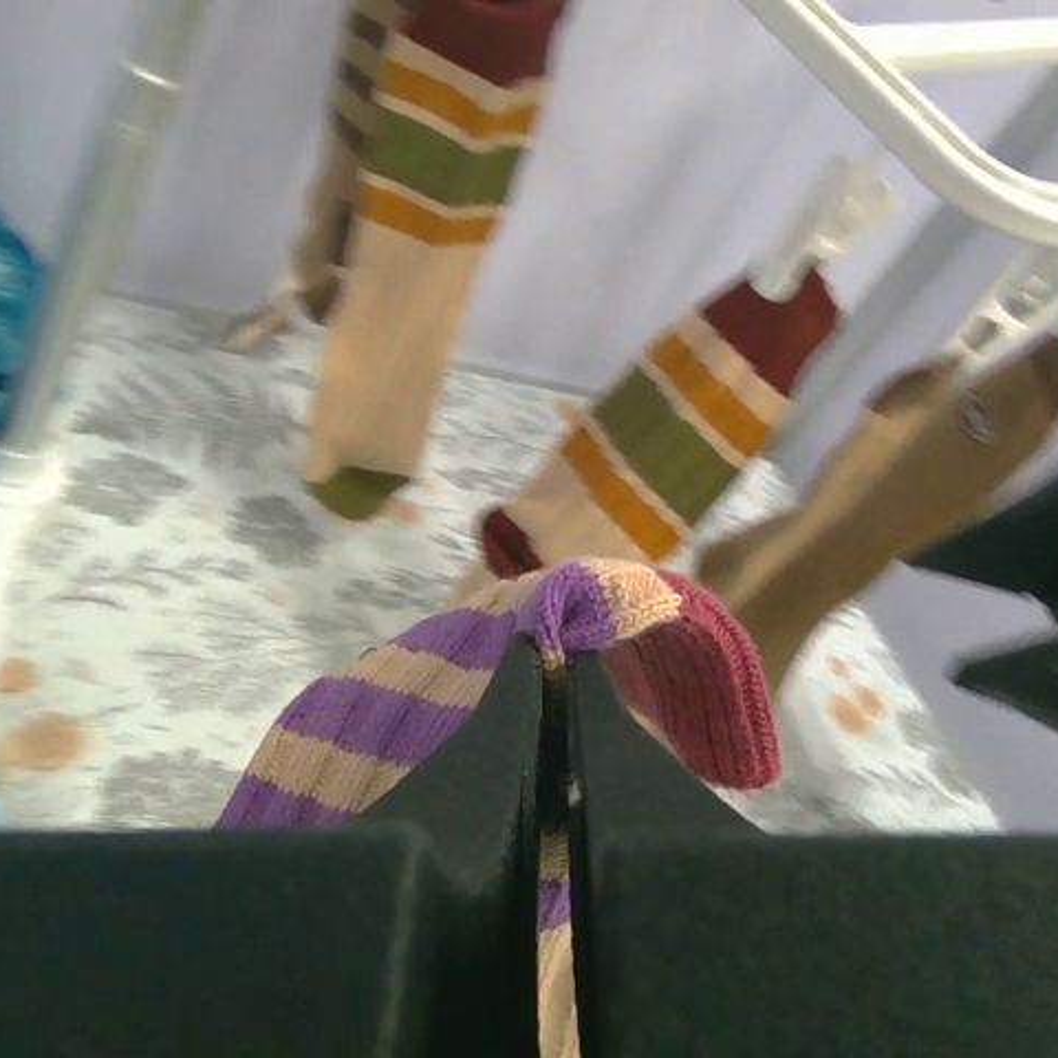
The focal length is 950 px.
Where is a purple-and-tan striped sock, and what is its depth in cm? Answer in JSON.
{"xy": [373, 717], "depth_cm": 15.5}
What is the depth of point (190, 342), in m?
0.668
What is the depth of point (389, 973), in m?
0.033
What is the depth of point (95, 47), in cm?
55.2
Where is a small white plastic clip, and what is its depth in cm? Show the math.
Location: (854, 197)
Edge pixels: (757, 292), (880, 168)
Apparent span = √((880 - 757)² + (292 - 168)²) = 175 px
Physical span ≈ 5.6 cm
Depth = focal length · physical span / apparent span = 950 · 5.6 / 175 = 30.4 cm
